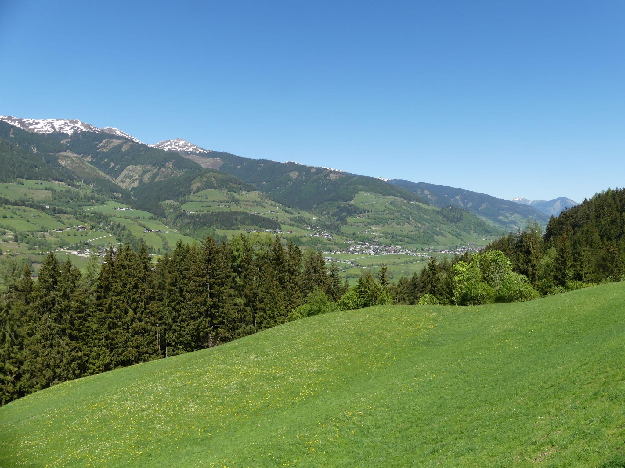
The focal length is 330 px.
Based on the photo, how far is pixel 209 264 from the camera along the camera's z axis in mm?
70562

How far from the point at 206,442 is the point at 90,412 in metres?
15.6

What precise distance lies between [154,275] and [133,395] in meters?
37.6

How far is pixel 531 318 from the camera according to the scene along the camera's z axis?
43.5m

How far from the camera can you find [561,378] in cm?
2362

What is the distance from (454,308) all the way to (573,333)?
2690 centimetres

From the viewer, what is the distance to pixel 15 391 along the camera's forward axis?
54.2 meters

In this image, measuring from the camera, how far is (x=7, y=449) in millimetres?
27766

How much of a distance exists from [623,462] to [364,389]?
23582 millimetres

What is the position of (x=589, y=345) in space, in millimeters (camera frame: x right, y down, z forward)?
(24267, 9790, 28984)

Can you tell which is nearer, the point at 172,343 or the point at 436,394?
the point at 436,394

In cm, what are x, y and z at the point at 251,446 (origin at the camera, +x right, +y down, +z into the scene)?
(-444, 1556, 2417)

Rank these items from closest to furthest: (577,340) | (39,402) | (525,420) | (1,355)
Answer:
(525,420) → (577,340) → (39,402) → (1,355)

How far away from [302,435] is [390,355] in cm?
2138

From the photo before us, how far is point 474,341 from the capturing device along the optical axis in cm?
4134

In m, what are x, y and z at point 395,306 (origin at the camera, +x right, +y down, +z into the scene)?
(16.13, 14.22, 64.69)

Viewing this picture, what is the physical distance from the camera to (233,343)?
55.8 m

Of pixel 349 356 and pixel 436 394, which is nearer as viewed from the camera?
pixel 436 394

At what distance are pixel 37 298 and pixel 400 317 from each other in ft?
202

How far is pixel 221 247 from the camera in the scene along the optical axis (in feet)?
257

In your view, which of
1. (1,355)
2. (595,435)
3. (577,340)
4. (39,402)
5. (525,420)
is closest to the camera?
(595,435)

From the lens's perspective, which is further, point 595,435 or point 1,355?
point 1,355

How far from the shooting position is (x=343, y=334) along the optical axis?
1962 inches
